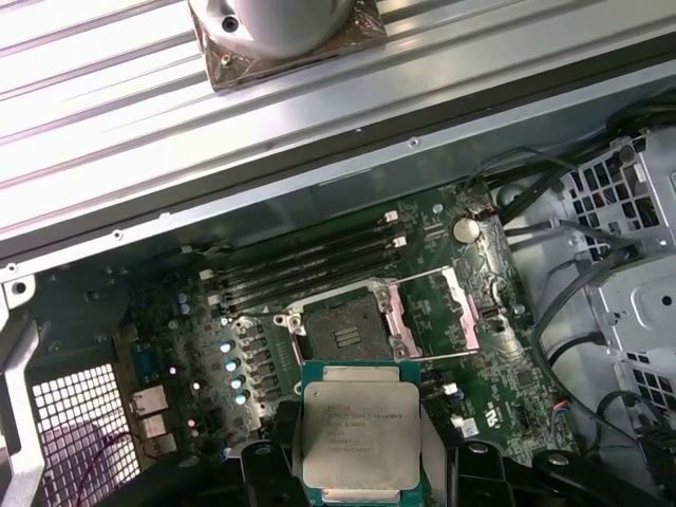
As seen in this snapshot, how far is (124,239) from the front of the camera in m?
0.190

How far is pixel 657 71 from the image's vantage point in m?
0.186

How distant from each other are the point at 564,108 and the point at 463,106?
0.046 meters

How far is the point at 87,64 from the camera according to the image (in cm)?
36.9

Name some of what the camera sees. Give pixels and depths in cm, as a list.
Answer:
- cpu (359,437): 15.0 cm

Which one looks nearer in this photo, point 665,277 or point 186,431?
point 665,277

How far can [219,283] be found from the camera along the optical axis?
320 millimetres

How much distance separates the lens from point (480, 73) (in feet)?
1.165

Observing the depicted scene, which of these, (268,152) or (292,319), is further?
(268,152)

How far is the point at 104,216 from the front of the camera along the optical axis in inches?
7.40

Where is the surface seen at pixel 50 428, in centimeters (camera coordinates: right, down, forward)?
(-15.3, 9.1, 22.3)

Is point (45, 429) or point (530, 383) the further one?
point (530, 383)

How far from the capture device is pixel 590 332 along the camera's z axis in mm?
334

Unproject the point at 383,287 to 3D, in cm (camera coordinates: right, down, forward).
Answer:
(3.7, 2.3, 32.2)

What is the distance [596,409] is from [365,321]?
19.8cm

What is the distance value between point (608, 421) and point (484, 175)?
0.221 meters

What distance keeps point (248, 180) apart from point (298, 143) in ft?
0.600

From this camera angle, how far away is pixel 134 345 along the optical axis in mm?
322
